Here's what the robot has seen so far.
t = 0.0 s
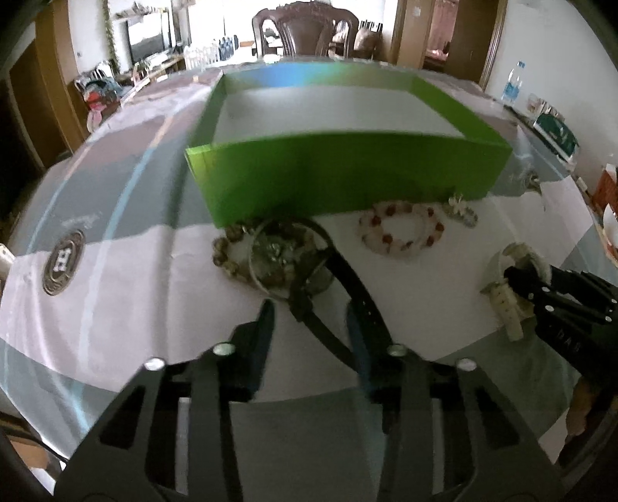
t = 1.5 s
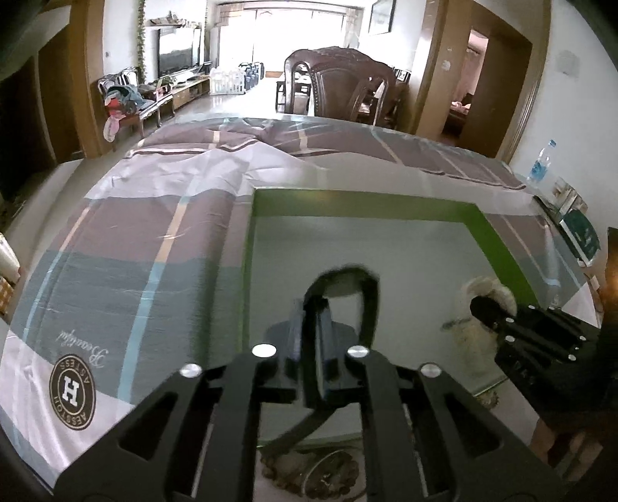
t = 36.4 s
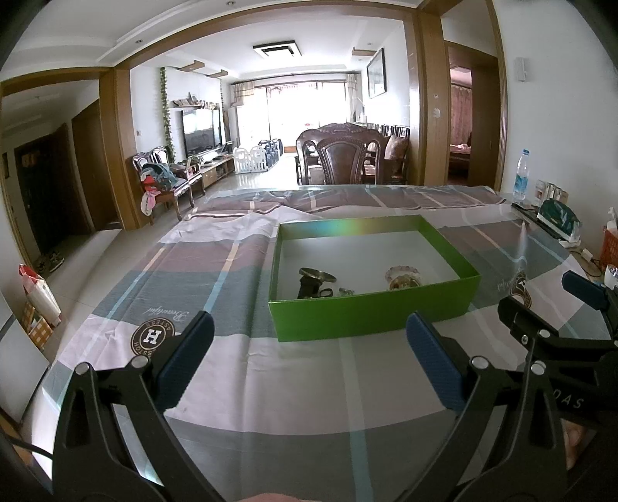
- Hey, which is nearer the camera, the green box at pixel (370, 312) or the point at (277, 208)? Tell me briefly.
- The green box at pixel (370, 312), I think.
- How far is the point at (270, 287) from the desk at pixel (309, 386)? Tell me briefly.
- My estimate is 12.3 cm.
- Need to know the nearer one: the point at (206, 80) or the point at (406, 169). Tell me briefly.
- the point at (406, 169)
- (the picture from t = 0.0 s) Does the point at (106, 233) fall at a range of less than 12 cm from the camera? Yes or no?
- no
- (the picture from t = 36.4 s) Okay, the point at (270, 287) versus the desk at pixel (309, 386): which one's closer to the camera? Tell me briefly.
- Looks like the desk at pixel (309, 386).
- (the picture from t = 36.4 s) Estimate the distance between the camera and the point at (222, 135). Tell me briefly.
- 497.4 cm or so.
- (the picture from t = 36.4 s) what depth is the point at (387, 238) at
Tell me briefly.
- Depth: 44.2 cm.
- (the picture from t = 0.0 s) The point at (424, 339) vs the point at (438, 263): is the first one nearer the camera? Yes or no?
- yes
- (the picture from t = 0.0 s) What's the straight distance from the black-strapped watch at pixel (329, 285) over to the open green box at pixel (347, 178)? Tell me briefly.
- Around 7.3 cm.
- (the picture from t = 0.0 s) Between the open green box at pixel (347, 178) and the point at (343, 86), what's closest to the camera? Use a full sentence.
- It looks like the open green box at pixel (347, 178) is nearer.
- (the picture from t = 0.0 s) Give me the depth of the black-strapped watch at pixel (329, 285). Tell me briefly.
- Roughly 14.8 cm from the viewpoint.
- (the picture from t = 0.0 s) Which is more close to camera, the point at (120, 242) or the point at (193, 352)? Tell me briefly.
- The nearer one is the point at (193, 352).
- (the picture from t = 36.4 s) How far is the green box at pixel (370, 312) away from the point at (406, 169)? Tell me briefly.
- Looks like 268.2 cm.
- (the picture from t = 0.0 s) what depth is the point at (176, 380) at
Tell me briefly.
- Approximately 6.1 cm.
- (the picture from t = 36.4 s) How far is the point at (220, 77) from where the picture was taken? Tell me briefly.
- Somewhere near 420.7 cm.
